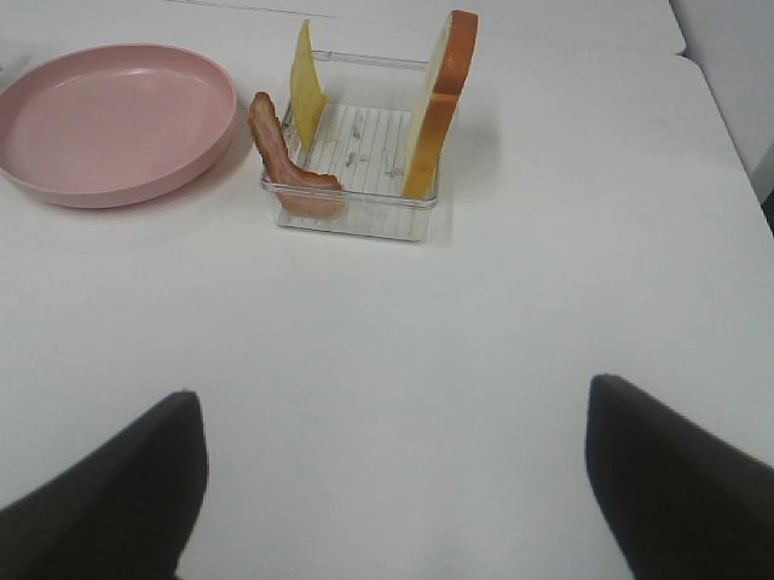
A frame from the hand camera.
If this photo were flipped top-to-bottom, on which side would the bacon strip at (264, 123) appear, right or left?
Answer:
left
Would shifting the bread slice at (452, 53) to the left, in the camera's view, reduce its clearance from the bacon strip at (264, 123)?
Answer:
yes
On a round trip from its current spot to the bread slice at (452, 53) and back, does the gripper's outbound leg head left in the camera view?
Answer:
no
